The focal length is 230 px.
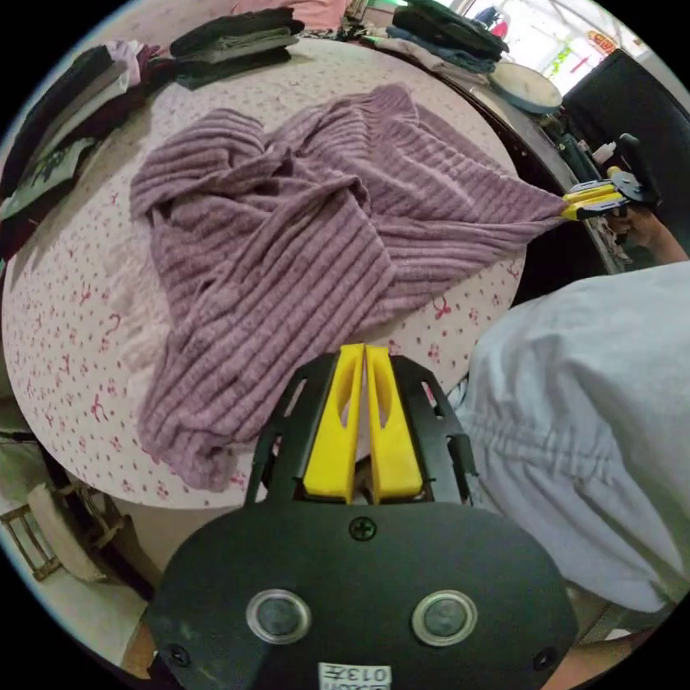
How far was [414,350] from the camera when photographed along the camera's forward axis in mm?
245

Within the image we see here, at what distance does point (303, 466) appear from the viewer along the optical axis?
0.217 ft

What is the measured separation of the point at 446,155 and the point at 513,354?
35.9 centimetres

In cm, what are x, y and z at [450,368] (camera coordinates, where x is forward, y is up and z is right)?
(24.9, -2.7, 12.1)

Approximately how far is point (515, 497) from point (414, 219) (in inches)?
12.74

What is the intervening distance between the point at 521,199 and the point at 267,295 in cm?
46.0

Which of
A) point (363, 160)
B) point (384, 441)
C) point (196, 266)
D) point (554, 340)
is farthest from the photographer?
point (363, 160)

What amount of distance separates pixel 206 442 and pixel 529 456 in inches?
11.32

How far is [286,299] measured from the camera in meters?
0.217

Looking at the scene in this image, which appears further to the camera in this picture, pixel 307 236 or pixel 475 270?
pixel 475 270

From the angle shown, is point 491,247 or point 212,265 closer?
point 212,265

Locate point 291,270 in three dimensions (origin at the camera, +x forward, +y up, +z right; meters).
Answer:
(0.221, 0.074, -0.054)

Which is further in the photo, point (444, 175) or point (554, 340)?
point (444, 175)

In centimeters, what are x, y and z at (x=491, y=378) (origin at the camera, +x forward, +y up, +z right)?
(21.6, -3.6, 15.7)

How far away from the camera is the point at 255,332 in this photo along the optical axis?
0.208 metres

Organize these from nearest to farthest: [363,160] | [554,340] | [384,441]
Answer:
[384,441]
[554,340]
[363,160]

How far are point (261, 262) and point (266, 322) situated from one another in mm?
62

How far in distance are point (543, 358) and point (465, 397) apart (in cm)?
9.8

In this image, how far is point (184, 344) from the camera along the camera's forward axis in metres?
0.194

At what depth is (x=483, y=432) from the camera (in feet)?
0.633

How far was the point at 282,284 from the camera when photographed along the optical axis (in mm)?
219

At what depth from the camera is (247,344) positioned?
0.671 feet

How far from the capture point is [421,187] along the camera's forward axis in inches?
10.63
